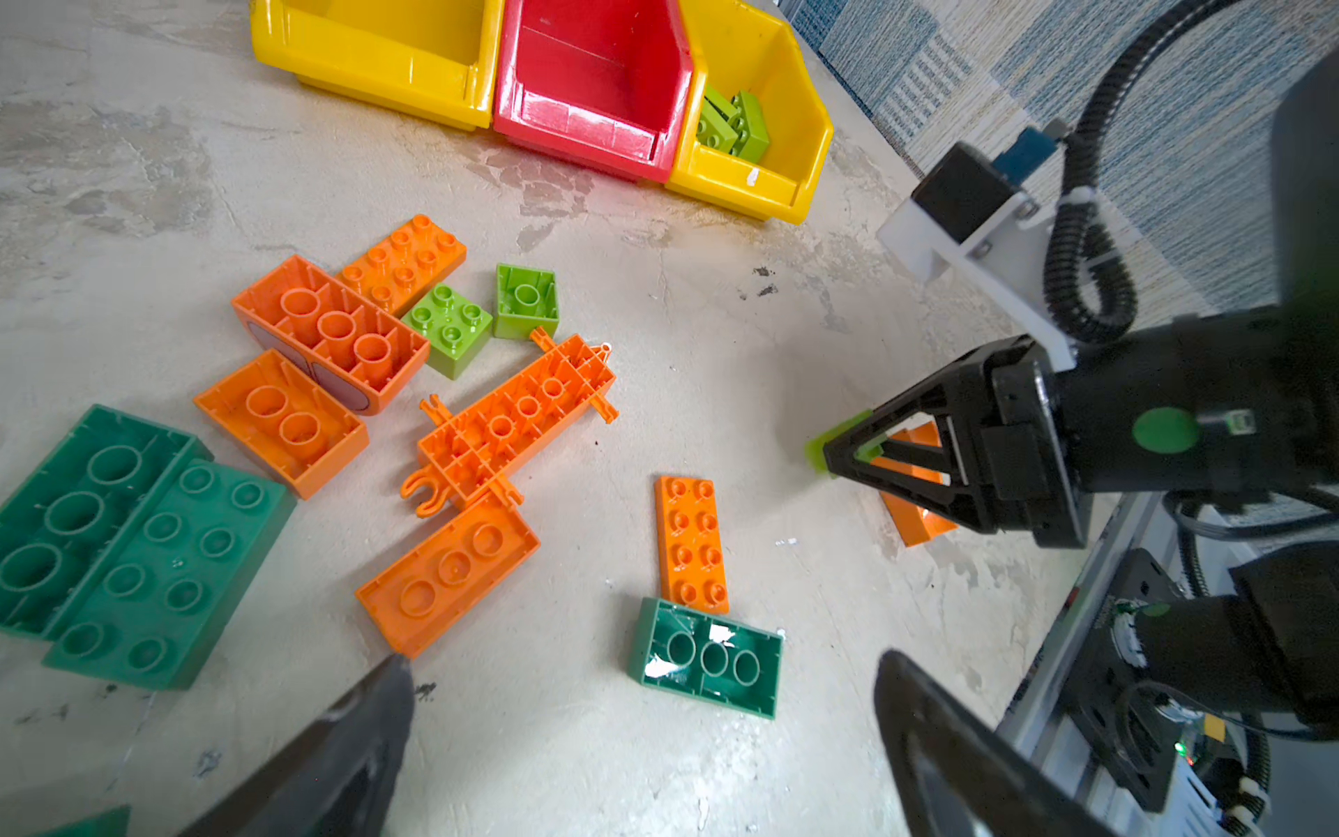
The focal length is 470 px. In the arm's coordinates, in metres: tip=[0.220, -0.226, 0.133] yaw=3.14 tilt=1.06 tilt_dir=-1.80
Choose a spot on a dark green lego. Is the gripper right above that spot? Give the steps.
Dark green lego: at (699, 655)
Spot straight below the gripper: (529, 693)
Gap right in the picture ≈ 0.067 m
Gap up in the picture ≈ 0.013 m
Picture right, in the arm's axes = (cos(yaw), sin(yaw)) = (cos(3.14), sin(3.14)) = (-1.000, 0.002)
Picture up, in the arm's axes = (-sin(yaw), cos(yaw)) = (-0.002, -1.000)
Move = gap right * picture right + gap up * picture up = 0.067 * (-1.000, 0.002) + 0.013 * (-0.002, -1.000) = (-0.067, -0.013) m
Target = tip + move = (0.220, -0.226) + (-0.067, -0.013) = (0.153, -0.239) m
Distance to move = sqrt((-0.067)^2 + (-0.013)^2) = 0.068 m
Lined up (within 0.02 m)? 0.068 >= 0.02, so no
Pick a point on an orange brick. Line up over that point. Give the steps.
Orange brick: at (685, 498)
Spot straight below the gripper: (529, 693)
Gap right in the picture ≈ 0.071 m
Gap up in the picture ≈ 0.083 m
Picture right, in the arm's axes = (cos(yaw), sin(yaw)) = (cos(3.14), sin(3.14)) = (-1.000, 0.002)
Picture up, in the arm's axes = (-sin(yaw), cos(yaw)) = (-0.002, -1.000)
Move = gap right * picture right + gap up * picture up = 0.071 * (-1.000, 0.002) + 0.083 * (-0.002, -1.000) = (-0.071, -0.083) m
Target = tip + move = (0.220, -0.226) + (-0.071, -0.083) = (0.149, -0.309) m
Distance to move = sqrt((-0.071)^2 + (-0.083)^2) = 0.109 m
Already lined up (within 0.02 m)? 0.109 >= 0.02, so no
